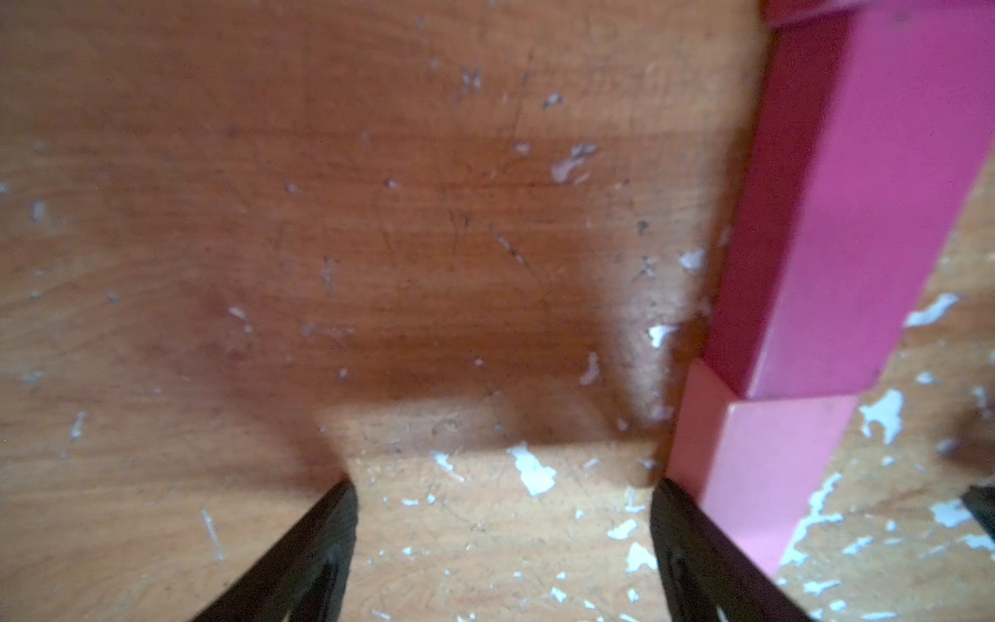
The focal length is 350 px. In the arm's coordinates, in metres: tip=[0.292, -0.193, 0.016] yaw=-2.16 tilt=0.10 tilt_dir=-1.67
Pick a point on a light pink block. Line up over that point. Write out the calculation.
Light pink block: at (751, 454)
Spot straight below the gripper: (502, 492)
Gap right in the picture ≈ 0.053 m
Gap up in the picture ≈ 0.026 m
Picture right, in the arm's axes = (cos(yaw), sin(yaw)) = (cos(-2.16), sin(-2.16)) = (-0.556, -0.831)
Picture up, in the arm's axes = (-sin(yaw), cos(yaw)) = (0.831, -0.556)
Move = gap right × picture right + gap up × picture up = 0.053 × (-0.556, -0.831) + 0.026 × (0.831, -0.556) = (-0.008, -0.058) m
Goal = tip + move = (0.292, -0.193) + (-0.008, -0.058) = (0.284, -0.251) m
Length of the move = √((-0.008)² + (-0.058)²) = 0.059 m
Lined up to begin with (within 0.02 m)? 0.059 ≥ 0.02, so no
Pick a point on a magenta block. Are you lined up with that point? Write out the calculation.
Magenta block: at (876, 124)
Spot straight below the gripper: (502, 492)
Gap right in the picture ≈ 0.053 m
Gap up in the picture ≈ 0.087 m
Picture right, in the arm's axes = (cos(yaw), sin(yaw)) = (cos(-2.16), sin(-2.16)) = (-0.556, -0.831)
Picture up, in the arm's axes = (-sin(yaw), cos(yaw)) = (0.831, -0.556)
Move = gap right × picture right + gap up × picture up = 0.053 × (-0.556, -0.831) + 0.087 × (0.831, -0.556) = (0.043, -0.092) m
Goal = tip + move = (0.292, -0.193) + (0.043, -0.092) = (0.335, -0.285) m
Length of the move = √(0.043² + (-0.092)²) = 0.102 m
Lined up (within 0.02 m)? 0.102 ≥ 0.02, so no
